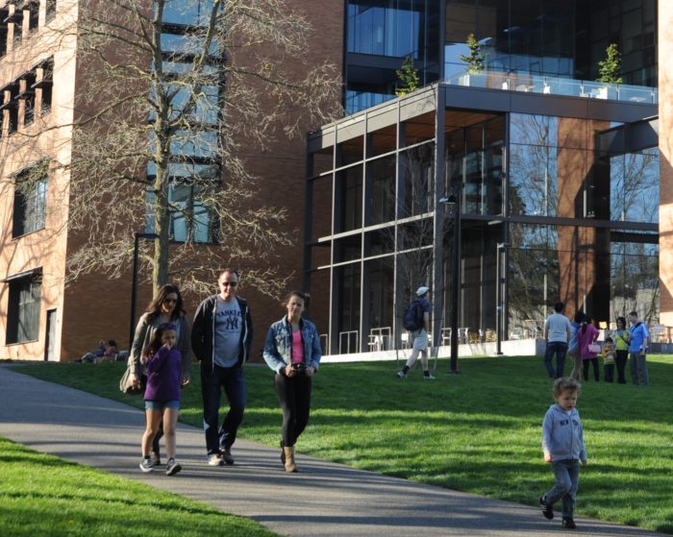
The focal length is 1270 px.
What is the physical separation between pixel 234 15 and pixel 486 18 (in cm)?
2429

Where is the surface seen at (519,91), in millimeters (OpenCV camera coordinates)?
(5789, -5591, 40094)

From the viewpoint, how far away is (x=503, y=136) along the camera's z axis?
132 ft

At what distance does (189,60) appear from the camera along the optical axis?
38.5m

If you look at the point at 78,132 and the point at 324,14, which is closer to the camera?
the point at 78,132

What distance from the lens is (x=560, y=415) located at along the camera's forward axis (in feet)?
31.8

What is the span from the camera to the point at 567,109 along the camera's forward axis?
40594 millimetres

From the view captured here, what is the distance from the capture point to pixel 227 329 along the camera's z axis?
38.9ft

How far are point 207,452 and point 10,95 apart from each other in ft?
139

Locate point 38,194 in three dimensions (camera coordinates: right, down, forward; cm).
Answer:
(-1135, -282, 4838)

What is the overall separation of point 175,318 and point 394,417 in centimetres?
575

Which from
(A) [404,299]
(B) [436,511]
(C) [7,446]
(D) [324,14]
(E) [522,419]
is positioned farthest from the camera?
(D) [324,14]

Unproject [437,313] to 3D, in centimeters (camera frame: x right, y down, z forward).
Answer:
(306, 136, 3822)

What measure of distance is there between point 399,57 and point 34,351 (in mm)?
18433

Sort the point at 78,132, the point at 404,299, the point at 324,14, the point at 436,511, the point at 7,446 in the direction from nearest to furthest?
the point at 436,511 → the point at 7,446 → the point at 78,132 → the point at 404,299 → the point at 324,14

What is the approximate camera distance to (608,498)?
1120cm

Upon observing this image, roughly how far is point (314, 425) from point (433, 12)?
124ft

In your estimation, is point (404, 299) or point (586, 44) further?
point (586, 44)

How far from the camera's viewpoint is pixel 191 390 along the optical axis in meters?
19.8

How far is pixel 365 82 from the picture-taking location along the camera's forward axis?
170 ft

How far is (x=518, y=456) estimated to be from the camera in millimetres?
13344

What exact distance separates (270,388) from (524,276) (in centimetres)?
2178

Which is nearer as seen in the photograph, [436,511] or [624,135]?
[436,511]
